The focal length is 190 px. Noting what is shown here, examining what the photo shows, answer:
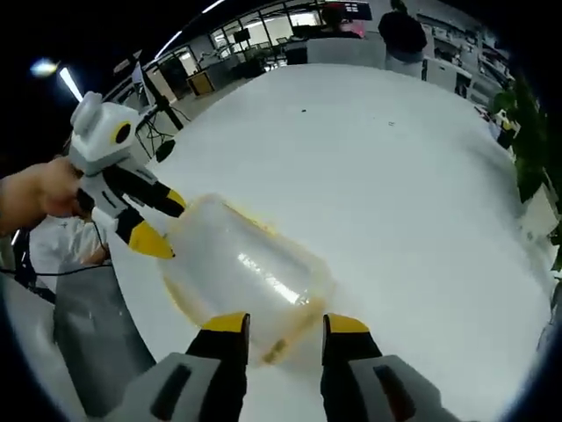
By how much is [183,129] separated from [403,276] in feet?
2.566

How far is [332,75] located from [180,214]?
28.45 inches

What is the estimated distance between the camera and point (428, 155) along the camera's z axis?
0.238 metres

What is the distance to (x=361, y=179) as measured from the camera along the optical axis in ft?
0.812

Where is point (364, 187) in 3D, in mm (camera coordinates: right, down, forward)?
(117, -52, 240)

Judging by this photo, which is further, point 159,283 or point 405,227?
point 159,283

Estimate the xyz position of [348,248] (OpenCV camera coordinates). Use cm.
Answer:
(7.7, 2.8, 20.5)

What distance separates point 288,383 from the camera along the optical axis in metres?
0.144

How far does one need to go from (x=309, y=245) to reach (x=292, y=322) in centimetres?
9.2

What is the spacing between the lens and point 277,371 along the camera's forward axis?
0.154 meters

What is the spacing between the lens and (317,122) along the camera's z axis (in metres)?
0.348

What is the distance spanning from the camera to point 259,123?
0.406m

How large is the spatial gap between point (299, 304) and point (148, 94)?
0.867 metres

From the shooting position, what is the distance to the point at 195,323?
0.201 meters

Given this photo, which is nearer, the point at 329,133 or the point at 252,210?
the point at 252,210

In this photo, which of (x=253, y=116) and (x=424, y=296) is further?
(x=253, y=116)

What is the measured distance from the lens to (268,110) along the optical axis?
43.8 centimetres

